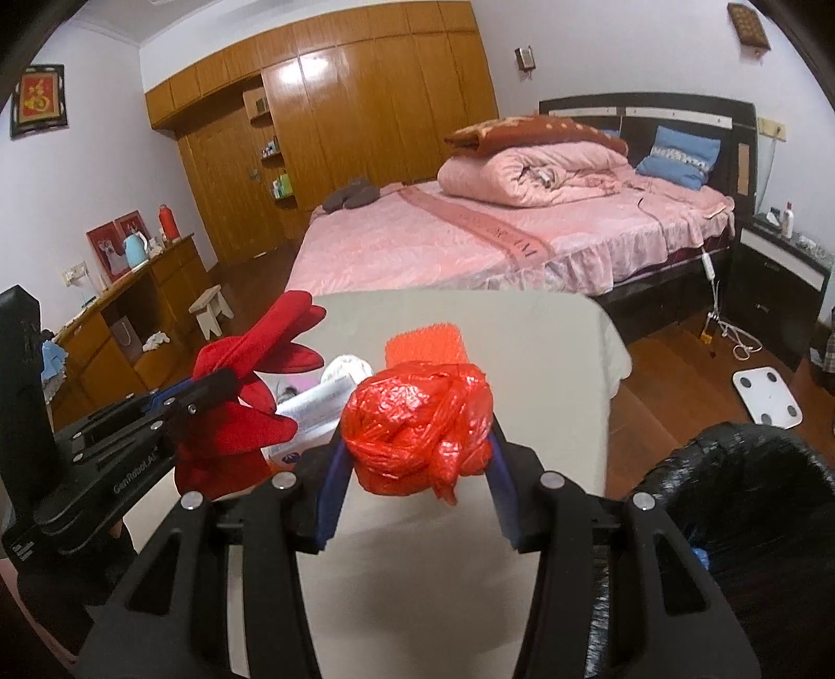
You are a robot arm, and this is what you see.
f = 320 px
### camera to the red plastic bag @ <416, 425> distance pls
Close to 0.099 meters.

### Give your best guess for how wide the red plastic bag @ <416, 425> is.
I'd put it at 0.049 meters.

